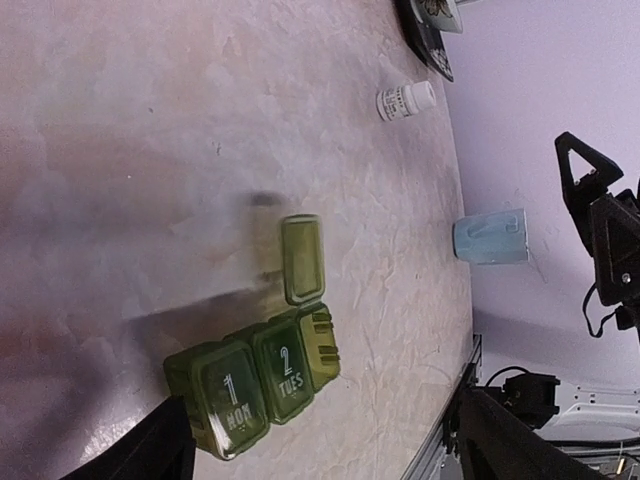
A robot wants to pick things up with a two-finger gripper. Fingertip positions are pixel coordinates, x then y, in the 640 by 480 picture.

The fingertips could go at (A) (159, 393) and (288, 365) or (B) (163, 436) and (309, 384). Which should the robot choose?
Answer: B

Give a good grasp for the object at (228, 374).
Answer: [[243, 271], [265, 447]]

